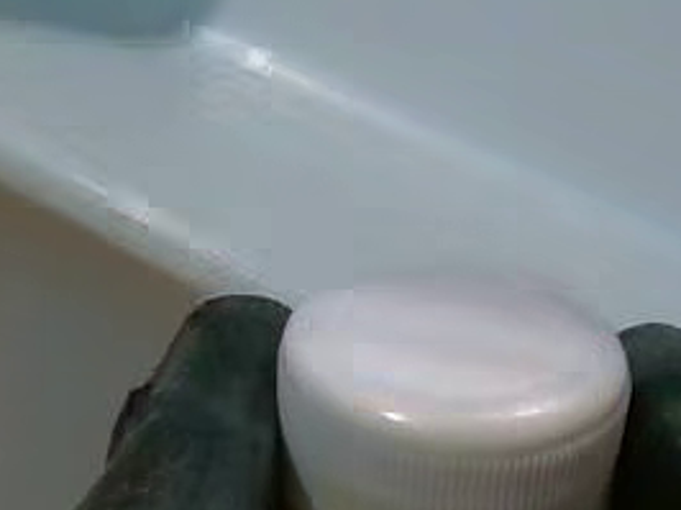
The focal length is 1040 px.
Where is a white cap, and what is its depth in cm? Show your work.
Location: (451, 408)
Endpoints: (288, 447), (618, 447)
Size in the image = 618 - 288 = 330 px
Physical size ≈ 2.5 cm
Depth = focal length × physical size / size in the image = 1040 × 2.5 / 330 = 7.9 cm
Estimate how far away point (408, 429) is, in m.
0.073
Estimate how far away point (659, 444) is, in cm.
7.7
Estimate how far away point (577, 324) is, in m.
0.088
